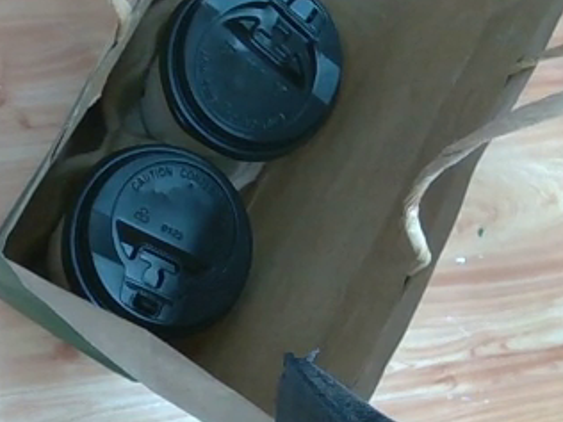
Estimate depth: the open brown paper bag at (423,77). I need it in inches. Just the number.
13.0

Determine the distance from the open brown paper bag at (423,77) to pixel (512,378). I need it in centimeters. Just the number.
30.9

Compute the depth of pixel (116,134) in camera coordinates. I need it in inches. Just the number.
15.3

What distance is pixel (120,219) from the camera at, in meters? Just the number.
0.332

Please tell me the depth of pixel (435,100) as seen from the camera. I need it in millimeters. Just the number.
308

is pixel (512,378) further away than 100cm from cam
No.

